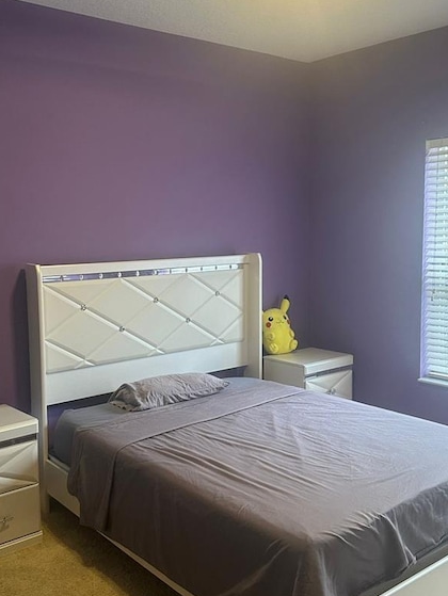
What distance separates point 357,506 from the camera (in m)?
2.28

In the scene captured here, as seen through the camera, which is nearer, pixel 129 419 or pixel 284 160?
pixel 129 419

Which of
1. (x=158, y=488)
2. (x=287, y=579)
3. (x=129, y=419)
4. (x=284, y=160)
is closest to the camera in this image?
(x=287, y=579)

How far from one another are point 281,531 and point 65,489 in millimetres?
1487

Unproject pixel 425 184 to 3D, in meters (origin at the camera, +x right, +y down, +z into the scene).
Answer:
(1.27, -0.72, 4.11)

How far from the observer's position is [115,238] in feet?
12.2

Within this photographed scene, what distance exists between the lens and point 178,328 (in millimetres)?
3934

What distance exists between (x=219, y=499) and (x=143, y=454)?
0.54m

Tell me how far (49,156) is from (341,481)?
2226mm

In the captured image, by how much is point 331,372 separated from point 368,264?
2.59ft

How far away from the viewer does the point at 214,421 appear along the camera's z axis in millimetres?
3227

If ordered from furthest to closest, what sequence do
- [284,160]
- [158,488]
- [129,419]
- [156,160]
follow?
[284,160]
[156,160]
[129,419]
[158,488]

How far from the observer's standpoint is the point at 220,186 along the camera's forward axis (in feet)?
14.0

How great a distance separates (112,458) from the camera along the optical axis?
112 inches

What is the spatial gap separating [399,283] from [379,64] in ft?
4.76

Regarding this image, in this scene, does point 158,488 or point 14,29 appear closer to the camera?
point 158,488

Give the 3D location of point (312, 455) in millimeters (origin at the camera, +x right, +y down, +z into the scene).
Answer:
(377, 678, 2779)

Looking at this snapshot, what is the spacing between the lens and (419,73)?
4050 mm

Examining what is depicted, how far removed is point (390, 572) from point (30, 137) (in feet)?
8.68

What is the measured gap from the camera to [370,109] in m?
4.36

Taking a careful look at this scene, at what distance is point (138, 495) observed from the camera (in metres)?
2.67

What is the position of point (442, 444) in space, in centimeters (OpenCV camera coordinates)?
(97, 65, 289)

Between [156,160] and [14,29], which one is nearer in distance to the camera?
[14,29]
